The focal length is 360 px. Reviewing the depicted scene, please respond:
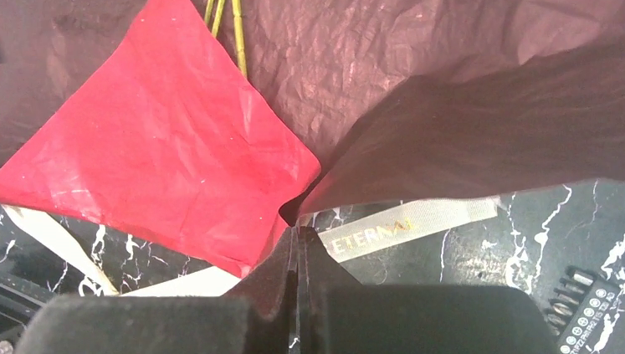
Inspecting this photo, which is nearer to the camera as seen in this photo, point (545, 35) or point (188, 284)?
point (545, 35)

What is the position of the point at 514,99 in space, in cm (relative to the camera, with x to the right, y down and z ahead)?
(11.6, -4.5, 21.1)

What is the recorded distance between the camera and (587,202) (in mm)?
220

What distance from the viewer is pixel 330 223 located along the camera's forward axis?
0.863ft

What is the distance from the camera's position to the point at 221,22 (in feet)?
0.89

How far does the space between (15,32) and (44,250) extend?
205 millimetres

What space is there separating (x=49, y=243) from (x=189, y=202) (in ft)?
0.55

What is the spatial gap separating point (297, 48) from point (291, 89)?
0.094 ft

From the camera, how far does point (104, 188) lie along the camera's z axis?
30.2 centimetres

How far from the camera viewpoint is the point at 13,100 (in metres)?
0.33

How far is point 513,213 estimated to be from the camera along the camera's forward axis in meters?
0.23

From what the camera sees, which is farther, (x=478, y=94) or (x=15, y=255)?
(x=15, y=255)

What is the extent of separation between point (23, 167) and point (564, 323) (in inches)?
16.71

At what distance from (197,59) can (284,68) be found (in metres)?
0.06

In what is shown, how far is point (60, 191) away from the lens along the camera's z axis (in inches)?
12.06

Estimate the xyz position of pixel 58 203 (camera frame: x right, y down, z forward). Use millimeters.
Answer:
(-222, 23, 309)

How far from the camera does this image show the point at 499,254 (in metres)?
0.24

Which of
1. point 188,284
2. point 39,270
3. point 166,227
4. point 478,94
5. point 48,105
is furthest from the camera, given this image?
point 39,270

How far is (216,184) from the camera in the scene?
264 millimetres

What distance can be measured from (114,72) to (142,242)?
0.471ft

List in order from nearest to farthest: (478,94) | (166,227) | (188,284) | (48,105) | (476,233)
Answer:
(478,94) < (476,233) < (166,227) < (188,284) < (48,105)

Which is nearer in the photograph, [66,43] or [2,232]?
[66,43]

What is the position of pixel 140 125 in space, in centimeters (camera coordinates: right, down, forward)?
(-13.8, -4.1, 28.7)
